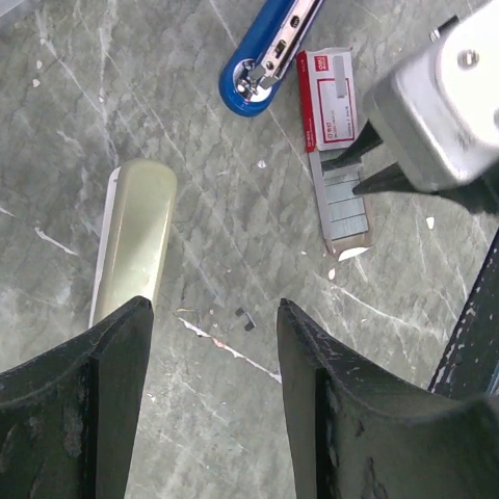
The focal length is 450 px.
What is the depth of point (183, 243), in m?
0.283
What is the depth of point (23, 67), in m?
0.245
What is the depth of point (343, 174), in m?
0.321
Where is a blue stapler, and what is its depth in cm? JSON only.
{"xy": [261, 59], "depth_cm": 28.1}
